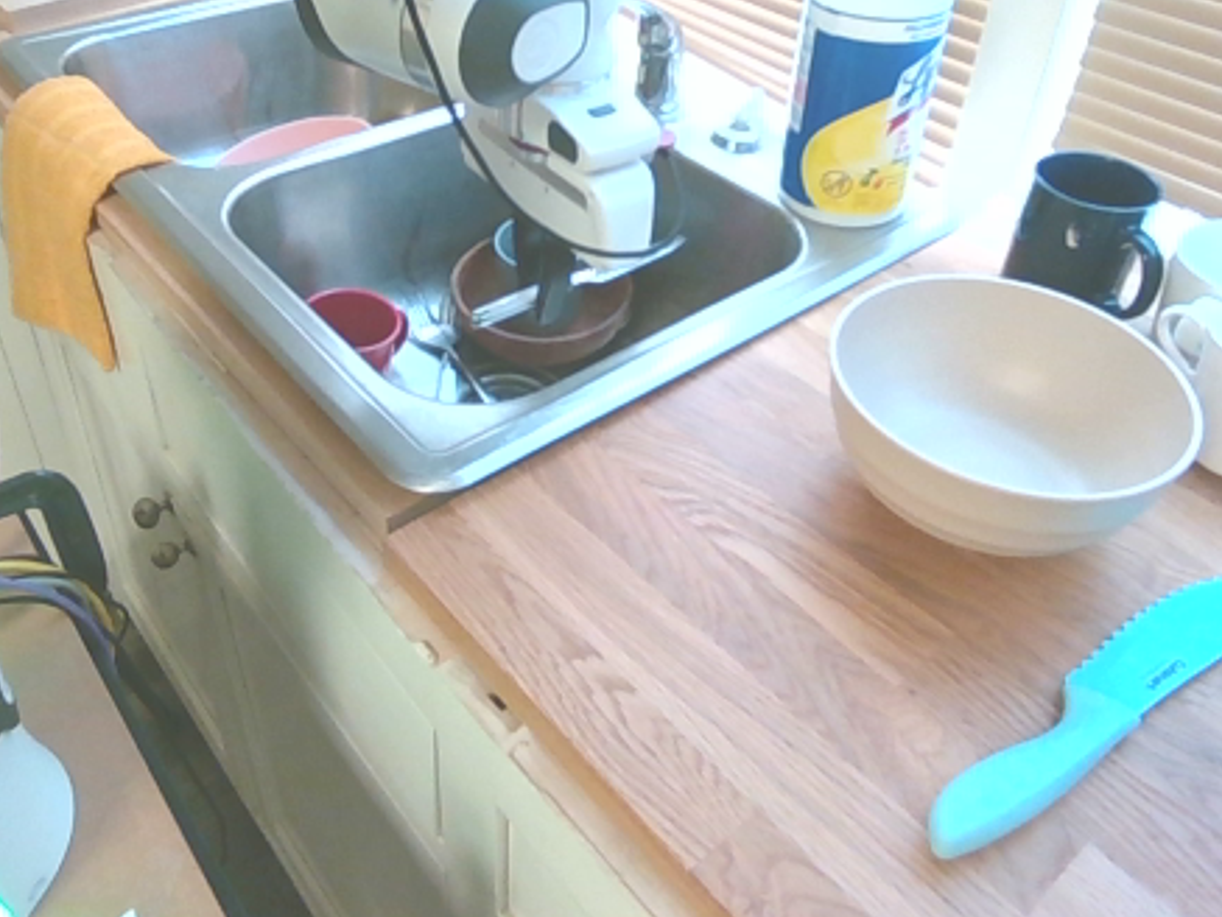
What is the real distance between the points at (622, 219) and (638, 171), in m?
0.03
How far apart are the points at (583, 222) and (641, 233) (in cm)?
4.1
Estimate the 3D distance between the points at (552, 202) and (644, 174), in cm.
7.9
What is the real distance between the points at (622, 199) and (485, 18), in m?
0.17
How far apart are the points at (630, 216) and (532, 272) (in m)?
0.15
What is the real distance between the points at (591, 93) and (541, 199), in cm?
9.7
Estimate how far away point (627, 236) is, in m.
0.75
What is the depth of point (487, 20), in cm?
62.1
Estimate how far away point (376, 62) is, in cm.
68.6
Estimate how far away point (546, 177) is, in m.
0.79
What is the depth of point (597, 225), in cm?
73.9
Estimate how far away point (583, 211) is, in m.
0.76
